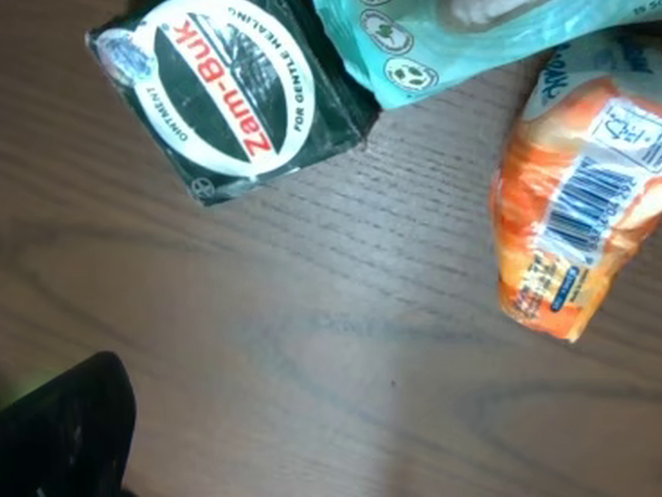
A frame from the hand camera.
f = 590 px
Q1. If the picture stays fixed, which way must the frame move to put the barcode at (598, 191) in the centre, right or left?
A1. right

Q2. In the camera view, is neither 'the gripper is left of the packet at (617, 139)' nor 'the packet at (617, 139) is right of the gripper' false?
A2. yes

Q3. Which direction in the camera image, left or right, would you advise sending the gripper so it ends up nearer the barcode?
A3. right

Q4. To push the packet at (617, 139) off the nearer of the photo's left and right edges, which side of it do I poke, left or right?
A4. left

